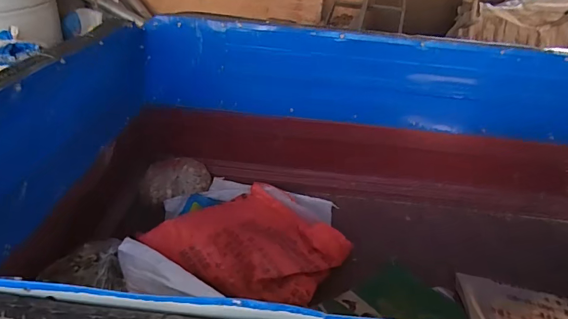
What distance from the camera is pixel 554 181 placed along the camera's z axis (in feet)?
4.921

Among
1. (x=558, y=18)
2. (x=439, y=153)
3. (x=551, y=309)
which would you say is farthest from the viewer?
(x=558, y=18)

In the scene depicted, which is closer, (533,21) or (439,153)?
(439,153)

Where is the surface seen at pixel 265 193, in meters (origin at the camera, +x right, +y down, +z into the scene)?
(-0.062, 0.113, 1.325)

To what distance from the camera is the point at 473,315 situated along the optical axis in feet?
3.552

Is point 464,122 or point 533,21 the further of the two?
point 533,21

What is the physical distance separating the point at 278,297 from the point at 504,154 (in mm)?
1028

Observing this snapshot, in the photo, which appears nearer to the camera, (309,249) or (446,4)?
(309,249)

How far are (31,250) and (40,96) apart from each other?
327mm

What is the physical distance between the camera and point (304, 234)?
1196 mm

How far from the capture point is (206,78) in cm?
135.0

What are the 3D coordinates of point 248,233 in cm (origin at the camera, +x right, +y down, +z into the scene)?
(-9.7, 20.5, 110.0)

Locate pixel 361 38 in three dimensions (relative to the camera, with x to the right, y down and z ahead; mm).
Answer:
(241, -376, 1259)

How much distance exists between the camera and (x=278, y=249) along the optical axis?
108.0 centimetres

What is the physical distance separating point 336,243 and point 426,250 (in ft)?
1.410

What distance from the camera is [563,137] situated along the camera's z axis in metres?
1.403

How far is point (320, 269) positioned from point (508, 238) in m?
0.713

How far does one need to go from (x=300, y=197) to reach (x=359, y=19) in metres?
1.348

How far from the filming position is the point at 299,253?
3.766 ft

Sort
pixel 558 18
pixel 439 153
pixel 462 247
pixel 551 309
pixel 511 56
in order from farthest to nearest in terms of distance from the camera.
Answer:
pixel 558 18 > pixel 439 153 > pixel 462 247 > pixel 511 56 > pixel 551 309

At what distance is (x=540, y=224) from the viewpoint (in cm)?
140.3

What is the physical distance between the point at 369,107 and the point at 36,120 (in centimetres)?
98.5

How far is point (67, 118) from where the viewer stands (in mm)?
919
